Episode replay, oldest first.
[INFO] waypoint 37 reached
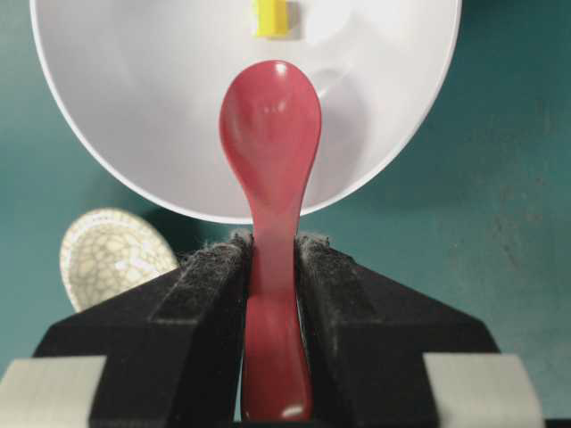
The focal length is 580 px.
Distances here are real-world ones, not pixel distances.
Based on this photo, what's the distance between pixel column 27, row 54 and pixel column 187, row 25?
94 mm

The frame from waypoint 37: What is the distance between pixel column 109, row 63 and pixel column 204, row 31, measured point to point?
44 mm

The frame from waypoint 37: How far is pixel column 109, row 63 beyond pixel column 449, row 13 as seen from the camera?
39 mm

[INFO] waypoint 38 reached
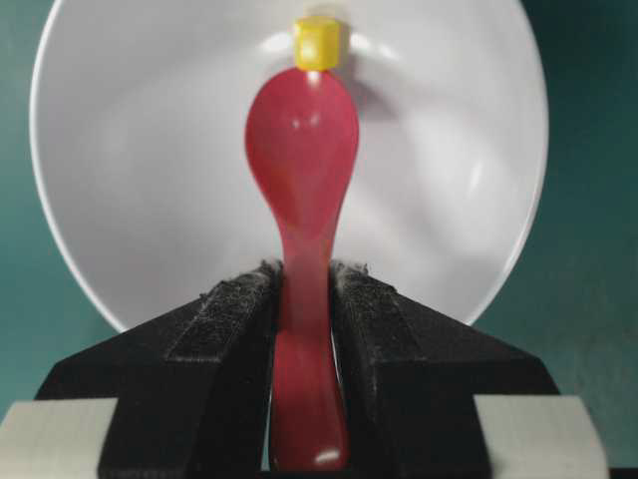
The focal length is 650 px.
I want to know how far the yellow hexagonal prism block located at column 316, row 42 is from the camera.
188 mm

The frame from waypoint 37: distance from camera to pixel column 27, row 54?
284 mm

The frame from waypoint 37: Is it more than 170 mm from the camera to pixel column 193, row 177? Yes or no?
yes

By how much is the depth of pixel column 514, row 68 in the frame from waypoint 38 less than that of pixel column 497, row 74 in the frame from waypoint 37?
66 mm

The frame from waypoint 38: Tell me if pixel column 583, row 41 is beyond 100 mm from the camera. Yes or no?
yes

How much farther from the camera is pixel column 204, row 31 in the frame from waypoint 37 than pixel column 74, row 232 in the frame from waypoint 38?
39 mm

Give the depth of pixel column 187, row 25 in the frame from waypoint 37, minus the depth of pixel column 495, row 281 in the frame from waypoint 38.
62 mm

